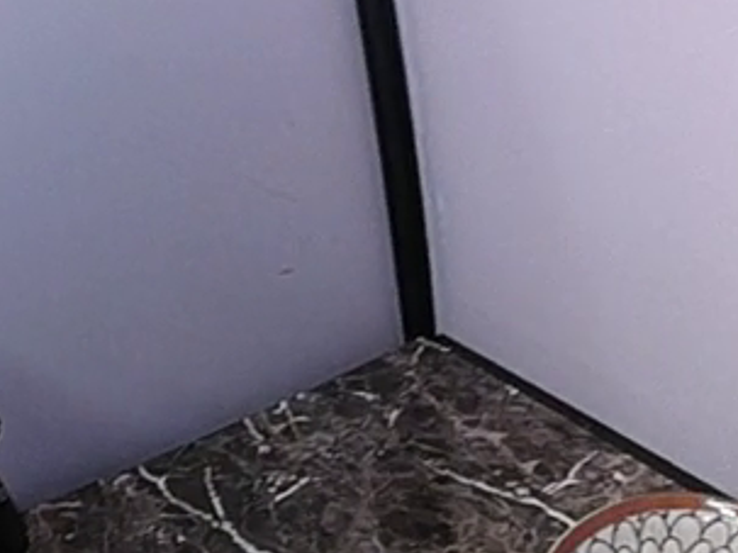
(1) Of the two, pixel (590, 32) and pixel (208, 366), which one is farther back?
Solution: That would be pixel (208, 366).
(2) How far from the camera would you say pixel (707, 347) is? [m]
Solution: Close to 0.639 m.
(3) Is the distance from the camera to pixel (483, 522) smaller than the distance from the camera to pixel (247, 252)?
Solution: Yes.
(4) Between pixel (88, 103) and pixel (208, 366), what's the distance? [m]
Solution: Close to 0.302 m.
